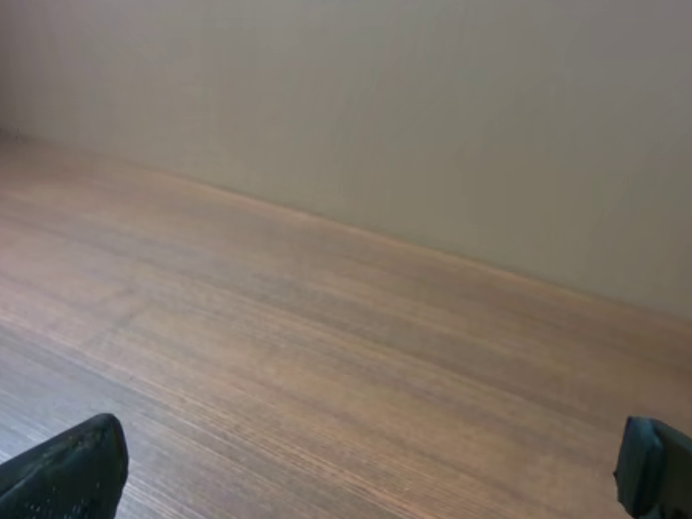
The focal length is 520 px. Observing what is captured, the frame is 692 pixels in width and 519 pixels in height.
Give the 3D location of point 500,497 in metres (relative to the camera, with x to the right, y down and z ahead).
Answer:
(0.097, 0.148, 0.319)

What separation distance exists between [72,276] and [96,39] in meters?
0.46

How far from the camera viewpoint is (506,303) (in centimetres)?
54.6

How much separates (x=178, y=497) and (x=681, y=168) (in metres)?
0.53

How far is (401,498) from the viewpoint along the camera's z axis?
12.33 inches

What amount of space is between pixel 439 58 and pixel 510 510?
46.2cm

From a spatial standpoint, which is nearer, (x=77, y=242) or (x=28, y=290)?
(x=28, y=290)

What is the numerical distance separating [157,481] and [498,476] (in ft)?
0.69

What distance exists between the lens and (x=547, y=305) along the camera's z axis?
55.0cm

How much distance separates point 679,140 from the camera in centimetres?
49.3

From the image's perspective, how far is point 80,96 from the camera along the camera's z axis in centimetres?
85.7

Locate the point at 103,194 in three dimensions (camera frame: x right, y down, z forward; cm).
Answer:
(-32.3, -8.7, 71.6)

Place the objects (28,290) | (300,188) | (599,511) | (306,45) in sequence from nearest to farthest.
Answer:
(599,511), (28,290), (306,45), (300,188)

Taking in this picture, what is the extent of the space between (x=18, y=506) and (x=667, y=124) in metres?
0.58

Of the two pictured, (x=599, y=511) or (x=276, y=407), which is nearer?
(x=599, y=511)

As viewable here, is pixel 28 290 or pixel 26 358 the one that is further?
pixel 28 290

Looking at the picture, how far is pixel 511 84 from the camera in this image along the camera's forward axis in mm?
549

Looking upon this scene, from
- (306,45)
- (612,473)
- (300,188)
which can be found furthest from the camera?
(300,188)

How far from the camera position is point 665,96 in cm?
48.6

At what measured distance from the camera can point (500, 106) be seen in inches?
22.15

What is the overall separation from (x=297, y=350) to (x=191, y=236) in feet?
0.83

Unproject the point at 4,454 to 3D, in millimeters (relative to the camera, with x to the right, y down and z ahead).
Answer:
(-202, 115, 322)

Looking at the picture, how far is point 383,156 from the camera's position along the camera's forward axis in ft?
2.13
